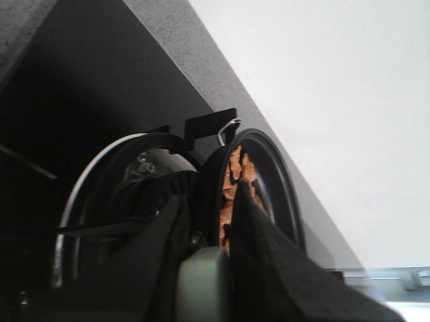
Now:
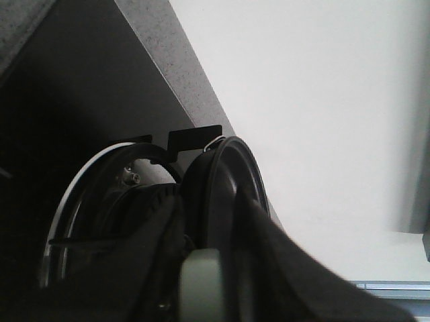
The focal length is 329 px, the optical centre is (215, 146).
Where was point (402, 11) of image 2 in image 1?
out of view
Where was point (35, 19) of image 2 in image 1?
[38, 21]
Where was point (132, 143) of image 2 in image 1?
[144, 133]
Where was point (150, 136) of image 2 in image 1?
[168, 126]
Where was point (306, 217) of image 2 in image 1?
[353, 202]
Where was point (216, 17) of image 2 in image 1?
[230, 0]
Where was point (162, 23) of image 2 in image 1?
[174, 13]
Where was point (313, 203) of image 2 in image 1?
[358, 187]
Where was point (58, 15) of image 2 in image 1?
[60, 15]
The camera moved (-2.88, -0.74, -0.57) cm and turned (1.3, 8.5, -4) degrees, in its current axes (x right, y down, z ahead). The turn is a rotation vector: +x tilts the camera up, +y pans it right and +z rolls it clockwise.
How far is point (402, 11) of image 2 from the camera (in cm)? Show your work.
In image 1: out of view, so can't triangulate
Estimated depth ≈ 34.7 cm
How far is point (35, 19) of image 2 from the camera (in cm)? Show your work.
In image 1: (38, 21)
Lens distortion: small
Corrected for the turn = (38, 21) rotated by (-1.3, -8.5, 4) degrees = (-19, 3)
Shift in x = -19 − 35 = -54 px
Pixels from centre = -19 − 215 = -234 px
Depth = (focal length × move right − pixels from centre × move ahead) / shift = (329 × (-2.88) − (-234) × (-0.57)) / (-54) = (-947.52 − 133.38) / (-54) = -1080.9 / (-54) = 20.0 cm
